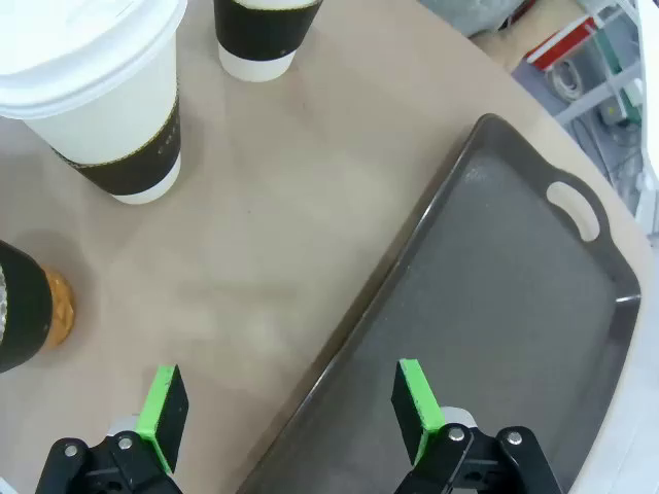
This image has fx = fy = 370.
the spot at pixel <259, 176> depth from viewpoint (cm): 25.7
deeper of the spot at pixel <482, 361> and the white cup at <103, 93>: spot at pixel <482, 361>
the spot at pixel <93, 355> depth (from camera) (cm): 20.9
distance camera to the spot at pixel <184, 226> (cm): 23.9
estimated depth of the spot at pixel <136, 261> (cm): 22.7
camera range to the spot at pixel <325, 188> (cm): 26.8
